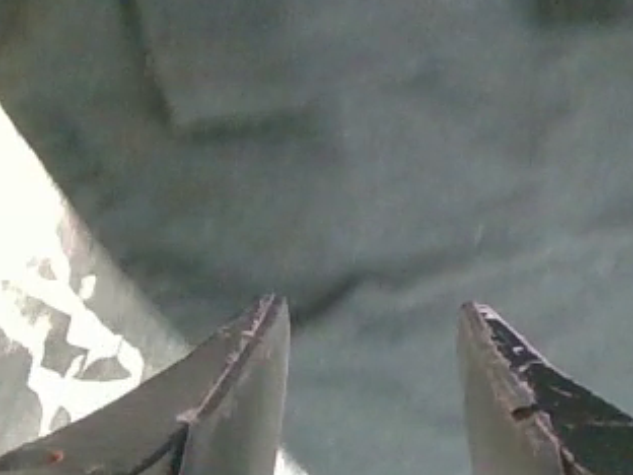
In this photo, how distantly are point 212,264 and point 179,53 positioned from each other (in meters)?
0.053

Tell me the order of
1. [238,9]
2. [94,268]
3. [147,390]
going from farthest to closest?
[94,268]
[238,9]
[147,390]

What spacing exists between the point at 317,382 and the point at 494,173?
3.00 inches

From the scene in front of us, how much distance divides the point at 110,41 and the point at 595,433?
0.136 metres

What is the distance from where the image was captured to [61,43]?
0.567 ft

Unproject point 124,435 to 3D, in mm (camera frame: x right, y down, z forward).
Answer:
(-19, 20, 80)

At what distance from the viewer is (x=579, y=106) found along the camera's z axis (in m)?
0.204

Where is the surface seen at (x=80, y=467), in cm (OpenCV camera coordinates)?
(-2.1, 2.0, 7.2)

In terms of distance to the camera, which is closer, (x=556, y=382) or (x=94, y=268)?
(x=556, y=382)

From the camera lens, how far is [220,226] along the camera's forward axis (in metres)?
0.198

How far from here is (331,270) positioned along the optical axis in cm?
20.9

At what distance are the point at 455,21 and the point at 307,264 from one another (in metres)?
0.072

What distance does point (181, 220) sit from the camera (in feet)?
0.639

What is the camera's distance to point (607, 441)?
0.075m

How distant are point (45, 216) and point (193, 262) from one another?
0.118 ft

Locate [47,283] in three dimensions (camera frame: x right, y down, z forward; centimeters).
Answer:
(-6.4, 1.1, 19.7)

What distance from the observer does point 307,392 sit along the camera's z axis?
0.739 ft

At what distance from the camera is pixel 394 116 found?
19.5cm

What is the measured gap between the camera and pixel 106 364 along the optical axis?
21.0 cm

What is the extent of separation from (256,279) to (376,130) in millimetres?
48

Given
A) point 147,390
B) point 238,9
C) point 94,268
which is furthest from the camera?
point 94,268

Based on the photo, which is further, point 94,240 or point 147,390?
point 94,240

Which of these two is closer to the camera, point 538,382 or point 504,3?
point 538,382
